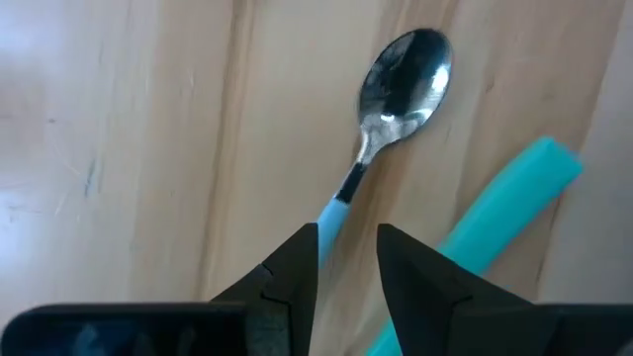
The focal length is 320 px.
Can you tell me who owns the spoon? No, I can't tell who owns the spoon from this view.
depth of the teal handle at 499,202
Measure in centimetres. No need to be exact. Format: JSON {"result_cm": 12}
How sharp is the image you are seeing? Somewhat soft and blurry.
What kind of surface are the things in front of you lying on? They are lying on a light-coloured wooden surface with visible grain.
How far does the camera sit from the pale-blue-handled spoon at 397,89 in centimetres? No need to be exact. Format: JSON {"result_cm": 12}
